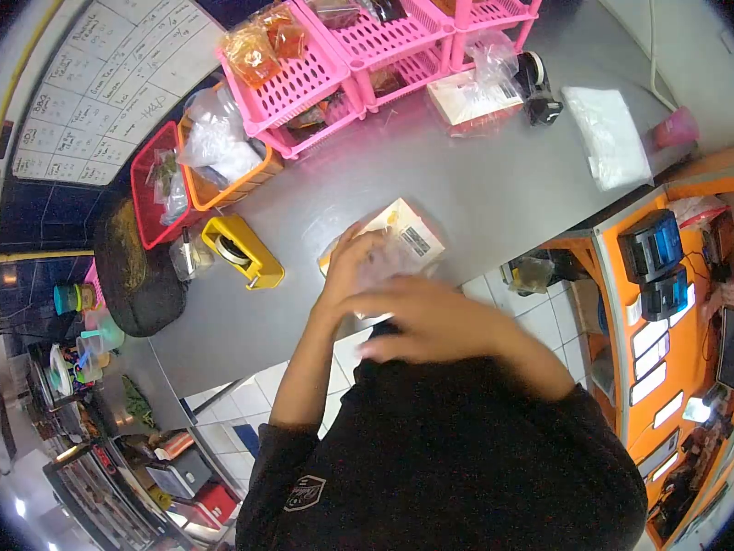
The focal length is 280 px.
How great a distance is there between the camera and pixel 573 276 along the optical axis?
0.865 metres

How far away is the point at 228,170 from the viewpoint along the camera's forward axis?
21.90 inches

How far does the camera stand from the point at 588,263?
22.08 inches

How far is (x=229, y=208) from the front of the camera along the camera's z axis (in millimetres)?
635

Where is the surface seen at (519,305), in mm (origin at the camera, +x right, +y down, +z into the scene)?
(784, 157, 1303)

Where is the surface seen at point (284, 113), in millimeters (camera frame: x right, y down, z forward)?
(-133, -258, 385)

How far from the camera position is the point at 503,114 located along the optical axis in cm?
44.6

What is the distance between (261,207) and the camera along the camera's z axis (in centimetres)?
63.2

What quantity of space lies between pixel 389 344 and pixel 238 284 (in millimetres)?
559

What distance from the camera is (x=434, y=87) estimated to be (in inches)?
17.96

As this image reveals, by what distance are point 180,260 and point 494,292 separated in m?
1.307

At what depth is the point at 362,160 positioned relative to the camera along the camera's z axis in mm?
602

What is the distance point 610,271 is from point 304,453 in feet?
2.369

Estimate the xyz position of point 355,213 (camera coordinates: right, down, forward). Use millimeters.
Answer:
(-26, -136, 618)

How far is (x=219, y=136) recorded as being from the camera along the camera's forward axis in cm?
50.6
